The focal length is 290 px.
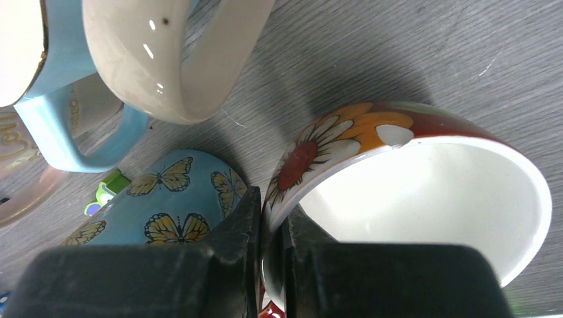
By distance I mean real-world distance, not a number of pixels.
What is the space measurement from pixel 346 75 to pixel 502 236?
4.32 inches

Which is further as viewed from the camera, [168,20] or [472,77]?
[472,77]

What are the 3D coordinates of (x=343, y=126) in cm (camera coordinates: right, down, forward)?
(2.5, -1.3, 10.9)

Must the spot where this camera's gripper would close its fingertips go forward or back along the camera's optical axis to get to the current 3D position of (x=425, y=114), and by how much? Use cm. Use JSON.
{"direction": "back", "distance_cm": 4.4}

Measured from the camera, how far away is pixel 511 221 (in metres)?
0.123

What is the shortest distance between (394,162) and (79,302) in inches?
6.54

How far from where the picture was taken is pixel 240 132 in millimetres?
197

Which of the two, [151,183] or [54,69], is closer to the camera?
[54,69]

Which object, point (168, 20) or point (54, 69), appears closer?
point (168, 20)

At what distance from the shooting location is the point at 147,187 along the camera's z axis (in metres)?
0.166

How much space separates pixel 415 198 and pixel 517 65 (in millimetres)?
85

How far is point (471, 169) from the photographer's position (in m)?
0.139

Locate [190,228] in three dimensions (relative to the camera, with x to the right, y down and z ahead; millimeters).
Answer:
(-47, 35, 153)

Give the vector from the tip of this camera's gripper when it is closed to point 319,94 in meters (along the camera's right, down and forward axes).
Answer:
(0.027, -0.059, 0.023)

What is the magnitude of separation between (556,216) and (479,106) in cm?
9.6

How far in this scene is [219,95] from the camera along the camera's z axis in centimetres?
8.1

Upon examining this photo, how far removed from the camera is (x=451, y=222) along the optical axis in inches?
6.06

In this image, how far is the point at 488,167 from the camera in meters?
0.128

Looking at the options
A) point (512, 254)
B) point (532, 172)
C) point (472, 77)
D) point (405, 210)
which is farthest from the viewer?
point (405, 210)

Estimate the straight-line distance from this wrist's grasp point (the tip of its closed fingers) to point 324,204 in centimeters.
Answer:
4.1

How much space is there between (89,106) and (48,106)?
8.3cm

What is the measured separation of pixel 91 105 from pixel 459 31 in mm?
205

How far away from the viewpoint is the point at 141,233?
13.6 cm

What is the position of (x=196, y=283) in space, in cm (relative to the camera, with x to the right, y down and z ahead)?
(-1.0, 1.5, 3.6)

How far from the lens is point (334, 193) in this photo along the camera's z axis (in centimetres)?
17.7

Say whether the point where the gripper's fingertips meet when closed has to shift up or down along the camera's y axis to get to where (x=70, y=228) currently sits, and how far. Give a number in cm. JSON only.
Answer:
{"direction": "down", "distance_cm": 5.3}

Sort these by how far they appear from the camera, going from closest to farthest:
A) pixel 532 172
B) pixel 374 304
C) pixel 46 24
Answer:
pixel 374 304 → pixel 46 24 → pixel 532 172
